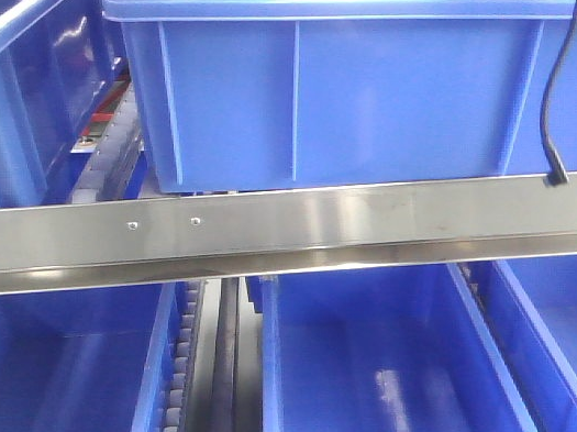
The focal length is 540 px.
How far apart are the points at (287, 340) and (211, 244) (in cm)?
59.6
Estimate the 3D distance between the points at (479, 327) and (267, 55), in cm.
61.7
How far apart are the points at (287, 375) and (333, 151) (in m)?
0.63
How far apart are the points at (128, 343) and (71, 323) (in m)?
0.12
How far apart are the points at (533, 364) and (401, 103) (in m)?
0.63
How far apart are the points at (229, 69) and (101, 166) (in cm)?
24.5
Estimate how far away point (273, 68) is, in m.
0.43
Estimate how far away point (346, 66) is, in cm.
43.5
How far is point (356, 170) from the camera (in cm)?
49.0
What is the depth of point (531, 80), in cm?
45.9
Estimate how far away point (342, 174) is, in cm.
49.3
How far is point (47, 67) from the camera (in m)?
0.55
